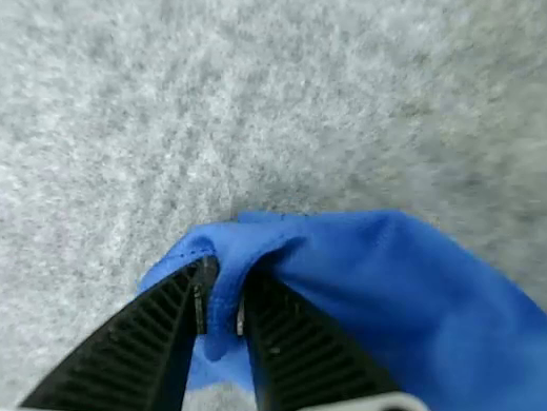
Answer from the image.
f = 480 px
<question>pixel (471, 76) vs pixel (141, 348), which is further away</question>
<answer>I'd go with pixel (471, 76).</answer>
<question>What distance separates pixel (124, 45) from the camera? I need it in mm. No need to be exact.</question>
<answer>122 millimeters, roughly.</answer>
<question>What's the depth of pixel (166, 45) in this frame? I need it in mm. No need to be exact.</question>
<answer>The depth is 123 millimeters.</answer>
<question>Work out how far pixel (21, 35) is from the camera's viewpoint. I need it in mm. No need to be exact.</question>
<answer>Approximately 120 millimeters.</answer>
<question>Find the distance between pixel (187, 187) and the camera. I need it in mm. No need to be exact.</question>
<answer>Around 134 millimeters.</answer>
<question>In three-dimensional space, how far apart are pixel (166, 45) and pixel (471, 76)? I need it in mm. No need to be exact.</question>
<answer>I get 82 millimeters.</answer>
